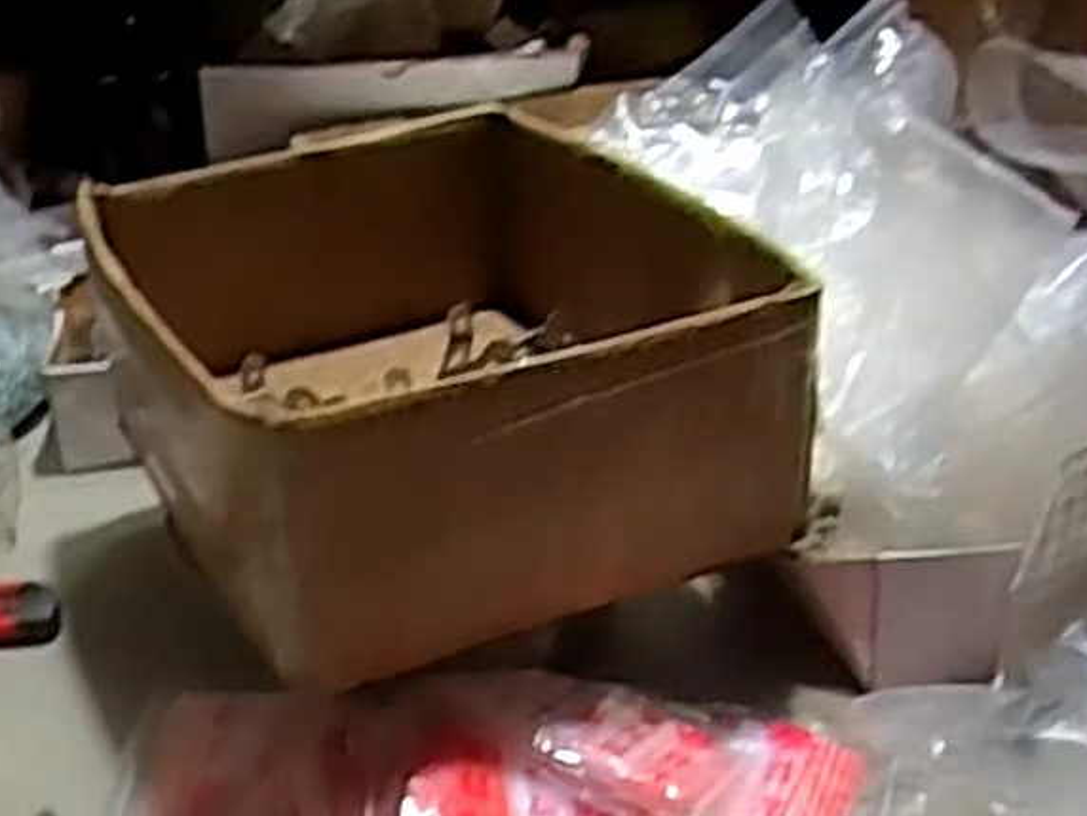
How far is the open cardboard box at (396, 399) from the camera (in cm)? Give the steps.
Edges: (125, 437), (820, 292)
True span ≈ 33.3 cm
Span in pixels = √((820 - 125)² + (437 - 292)²) = 710 px
Focal length ≈ 1430 px
Depth = focal length · true span / span in pixels = 1430 · 33.3 / 710 = 67.1 cm
